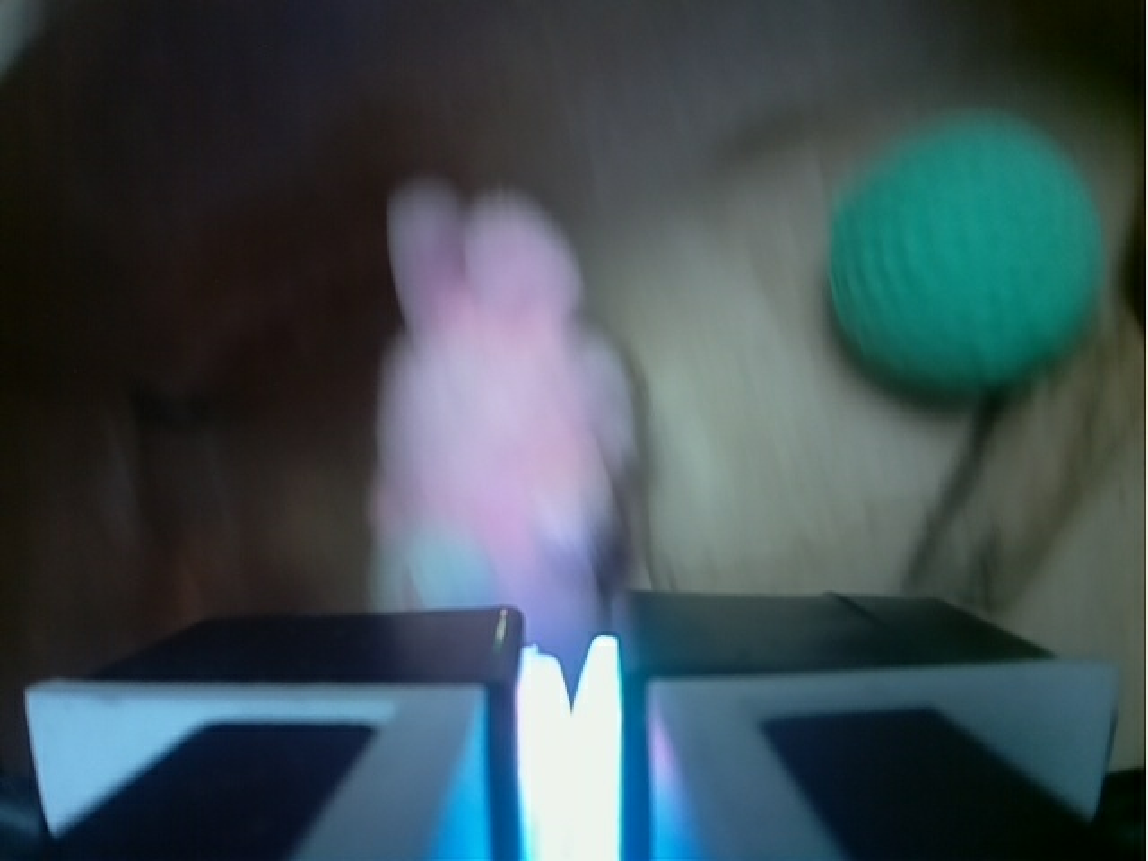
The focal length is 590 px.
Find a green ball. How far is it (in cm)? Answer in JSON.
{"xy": [965, 243], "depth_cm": 7.7}
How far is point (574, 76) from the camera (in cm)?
10.4
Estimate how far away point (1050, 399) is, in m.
0.090
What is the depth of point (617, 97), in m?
0.108
